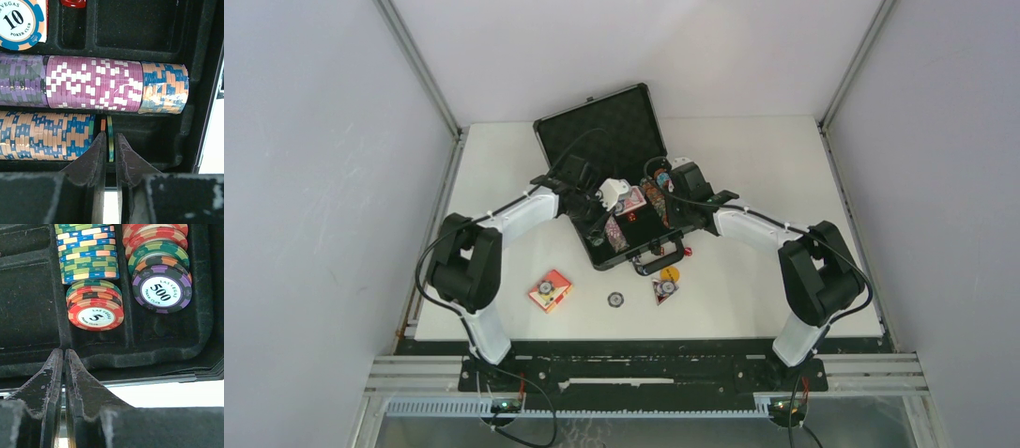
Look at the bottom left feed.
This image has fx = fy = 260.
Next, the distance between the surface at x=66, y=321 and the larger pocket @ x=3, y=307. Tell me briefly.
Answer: About 2.3 inches, straight-line.
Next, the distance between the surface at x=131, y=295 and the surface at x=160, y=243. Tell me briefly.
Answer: About 1.5 inches, straight-line.
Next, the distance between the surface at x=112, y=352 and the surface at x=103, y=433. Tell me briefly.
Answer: About 5.6 inches, straight-line.
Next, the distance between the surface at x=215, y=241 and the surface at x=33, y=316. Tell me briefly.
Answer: About 5.3 inches, straight-line.
